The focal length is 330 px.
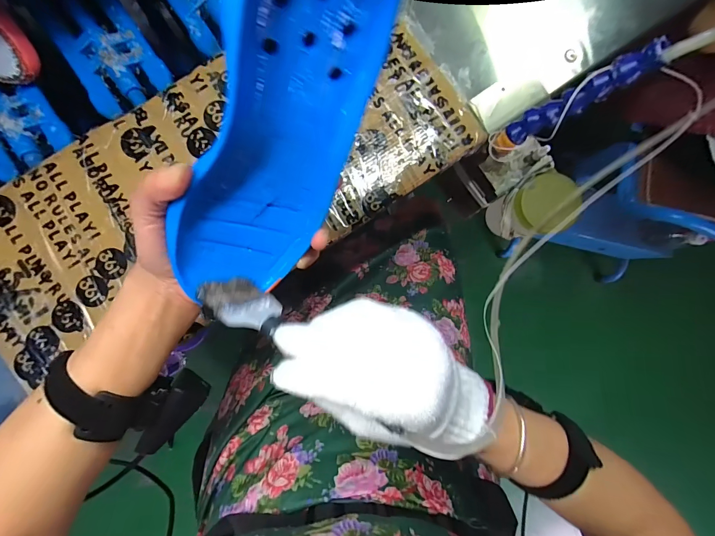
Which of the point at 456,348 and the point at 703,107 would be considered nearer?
the point at 703,107

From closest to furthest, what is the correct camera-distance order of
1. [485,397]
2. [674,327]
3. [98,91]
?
[485,397], [98,91], [674,327]

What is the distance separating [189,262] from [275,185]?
3.17 inches

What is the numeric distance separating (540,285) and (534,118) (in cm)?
117.4

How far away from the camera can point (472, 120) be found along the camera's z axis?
1.235 ft

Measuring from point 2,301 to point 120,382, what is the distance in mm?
240

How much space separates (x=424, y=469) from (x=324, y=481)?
0.304 ft

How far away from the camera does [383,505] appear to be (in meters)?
0.273

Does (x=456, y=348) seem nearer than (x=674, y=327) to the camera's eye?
Yes

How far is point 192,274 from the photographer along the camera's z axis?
0.231 metres

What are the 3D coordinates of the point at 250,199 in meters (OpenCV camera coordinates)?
(-0.070, -0.045, 0.219)

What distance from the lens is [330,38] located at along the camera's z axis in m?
0.165

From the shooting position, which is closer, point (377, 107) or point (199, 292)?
point (199, 292)

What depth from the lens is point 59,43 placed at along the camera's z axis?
0.398 meters

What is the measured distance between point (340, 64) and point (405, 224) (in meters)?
0.424

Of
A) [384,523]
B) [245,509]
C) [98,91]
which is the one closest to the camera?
[384,523]

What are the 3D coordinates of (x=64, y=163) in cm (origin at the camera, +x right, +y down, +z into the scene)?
(-31.7, -11.4, 36.0)

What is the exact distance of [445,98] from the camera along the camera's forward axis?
378 millimetres

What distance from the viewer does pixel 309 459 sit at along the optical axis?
30.7 cm

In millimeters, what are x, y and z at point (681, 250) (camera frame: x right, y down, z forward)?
(929, -51, 952)

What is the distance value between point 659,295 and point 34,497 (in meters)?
1.336

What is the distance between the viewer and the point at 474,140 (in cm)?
37.8

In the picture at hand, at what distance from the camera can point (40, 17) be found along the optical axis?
398 millimetres
